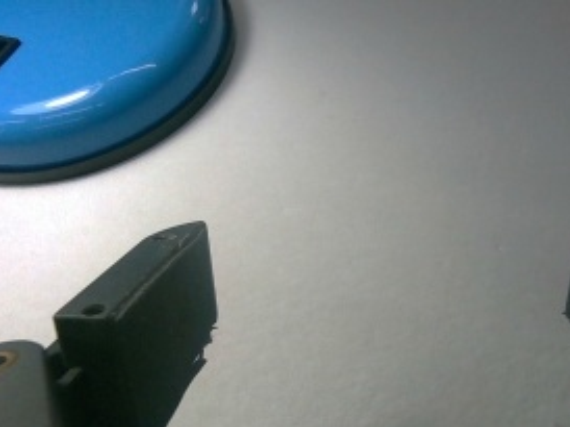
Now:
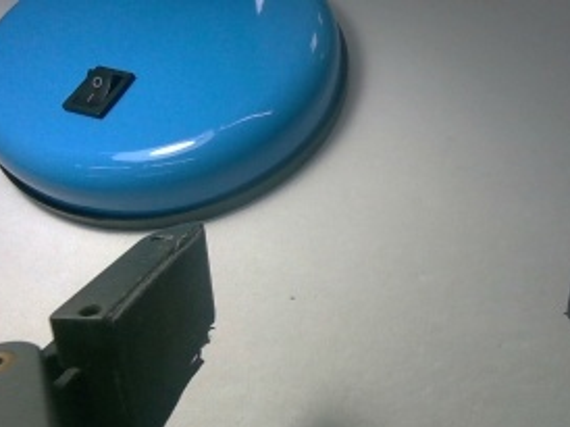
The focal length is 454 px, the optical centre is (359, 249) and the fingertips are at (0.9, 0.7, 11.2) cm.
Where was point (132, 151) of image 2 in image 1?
[24, 104]
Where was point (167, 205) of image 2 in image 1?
[63, 156]
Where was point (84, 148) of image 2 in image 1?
out of view
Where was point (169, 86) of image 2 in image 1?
[54, 46]
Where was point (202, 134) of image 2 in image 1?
[93, 84]
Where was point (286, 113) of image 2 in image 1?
[172, 63]
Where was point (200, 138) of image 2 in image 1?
[92, 88]
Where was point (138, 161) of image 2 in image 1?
[34, 113]
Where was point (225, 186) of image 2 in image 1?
[119, 134]
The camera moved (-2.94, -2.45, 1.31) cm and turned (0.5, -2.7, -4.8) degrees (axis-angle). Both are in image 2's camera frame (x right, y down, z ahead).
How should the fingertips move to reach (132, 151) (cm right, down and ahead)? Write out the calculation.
In image 1: (24, 104)
Lens distortion: small
Corrected for the turn = (24, 104) rotated by (-0.5, 2.7, 4.8) degrees = (69, 87)
Disparity in y = 87 - 151 = -64 px
Pixels from centre = 87 - 249 = -162 px
Depth = (focal length * move down - pixels from centre * move ahead) / disparity = (454 * (-2.45) - (-162) * 1.31) / (-64) = (-1112.3 - (-212.22)) / (-64) = -900.08 / (-64) = 14.1 cm
Right of the camera = (x - centre x) * depth / focal length = (132 - 359) * 14.1 / 454 = -7.0 cm
Down from the camera = (y - centre y) * depth / focal length = (151 - 249) * 14.1 / 454 = -3.0 cm
From the fingertips = (right, down, depth) - fingertips = (-7.0, -3.0, 14.1) - (0.9, 0.7, 11.2) = (-7.9, -3.7, 2.9) cm
Would the fingertips close on that exact spot? no
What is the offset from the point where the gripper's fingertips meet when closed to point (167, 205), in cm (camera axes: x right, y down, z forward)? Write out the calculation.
In image 1: (63, 156)
Lens distortion: small
Corrected for the turn = (63, 156) rotated by (-0.5, 2.7, 4.8) degrees = (101, 140)
Disparity in x = 101 - 167 = -66 px
Pixels from centre = 101 - 359 = -258 px
Depth = (focal length * move right - pixels from centre * move ahead) / disparity = (454 * (-2.94) - (-258) * 1.31) / (-66) = (-1334.76 - (-337.98)) / (-66) = -996.78 / (-66) = 15.1 cm
Right of the camera = (x - centre x) * depth / focal length = (167 - 359) * 15.1 / 454 = -6.4 cm
Down from the camera = (y - centre y) * depth / focal length = (205 - 249) * 15.1 / 454 = -1.5 cm
From the fingertips = (right, down, depth) - fingertips = (-6.4, -1.5, 15.1) - (0.9, 0.7, 11.2) = (-7.3, -2.2, 3.9) cm
Would the fingertips close on that exact spot? no
